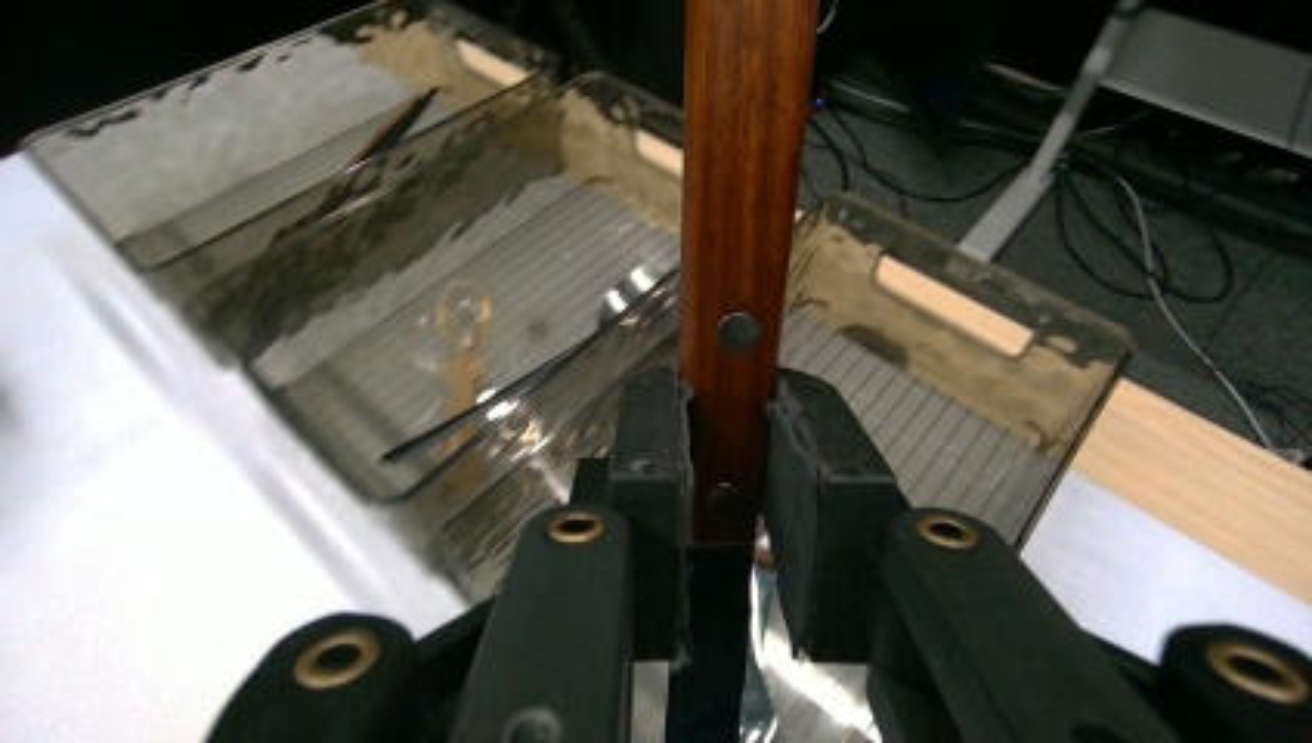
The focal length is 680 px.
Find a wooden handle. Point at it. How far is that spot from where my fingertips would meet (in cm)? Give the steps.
Where the fingertips would meet: at (708, 411), depth ≈ 11.2 cm
Wooden handle: at (750, 35), depth ≈ 7.3 cm
Ahead = object depth - fingertip depth = 7.3 - 11.2 = -3.9 cm
Right of the fingertips ≈ 0.2 cm
Down from the fingertips ≈ -4.3 cm
Total distance = √(ahead² + right² + down²) = √((-3.9)² + 0.2² + (-4.3)²) = 5.8 cm
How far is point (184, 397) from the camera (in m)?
0.35
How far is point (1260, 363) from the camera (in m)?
1.24
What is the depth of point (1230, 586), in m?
0.29
